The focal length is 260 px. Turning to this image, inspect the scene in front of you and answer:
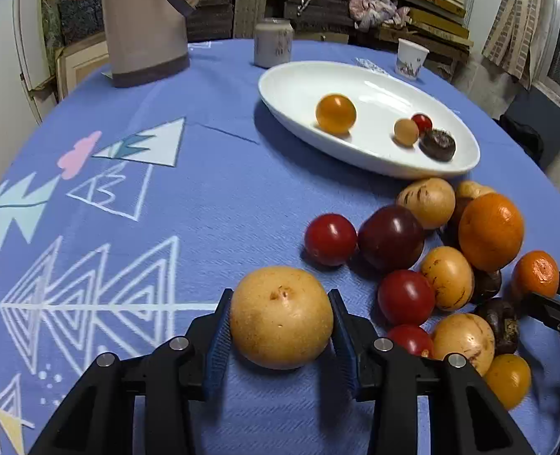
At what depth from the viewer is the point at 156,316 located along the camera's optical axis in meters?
0.122

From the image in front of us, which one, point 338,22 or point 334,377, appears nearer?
point 334,377

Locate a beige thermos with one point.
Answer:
(144, 18)

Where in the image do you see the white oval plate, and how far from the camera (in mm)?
(289,85), 280 mm

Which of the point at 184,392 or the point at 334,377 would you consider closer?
the point at 184,392

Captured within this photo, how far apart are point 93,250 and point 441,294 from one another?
0.222 m

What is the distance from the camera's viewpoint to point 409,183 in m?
0.207

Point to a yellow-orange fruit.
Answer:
(336, 113)

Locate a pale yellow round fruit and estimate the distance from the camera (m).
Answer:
(281,322), 0.088 m

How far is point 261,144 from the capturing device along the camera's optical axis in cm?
22.4

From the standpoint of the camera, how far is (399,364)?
0.210ft

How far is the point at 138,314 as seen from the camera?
122 mm

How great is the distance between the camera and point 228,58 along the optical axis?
41.4 centimetres

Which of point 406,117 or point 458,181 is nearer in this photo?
point 458,181

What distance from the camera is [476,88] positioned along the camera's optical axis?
3.741 ft

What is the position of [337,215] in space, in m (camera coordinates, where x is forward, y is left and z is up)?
(0.144, -0.033, 0.007)

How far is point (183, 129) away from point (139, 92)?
0.177 metres

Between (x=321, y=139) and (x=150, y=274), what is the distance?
148mm

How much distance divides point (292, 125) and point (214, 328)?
159 millimetres

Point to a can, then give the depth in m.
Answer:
(274, 42), 0.336 m

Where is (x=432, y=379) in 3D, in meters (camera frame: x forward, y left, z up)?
(0.060, -0.049, -0.049)

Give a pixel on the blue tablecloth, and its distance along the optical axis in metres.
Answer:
[198, 206], 0.174 metres

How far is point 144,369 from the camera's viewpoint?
0.066 m
